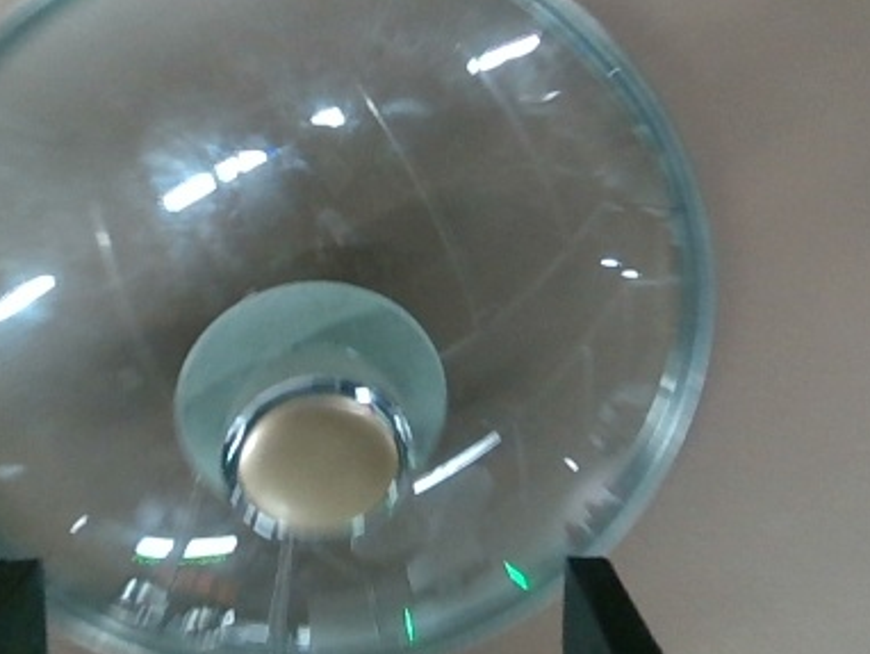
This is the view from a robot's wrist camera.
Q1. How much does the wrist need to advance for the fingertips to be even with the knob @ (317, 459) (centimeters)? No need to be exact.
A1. approx. 5 cm

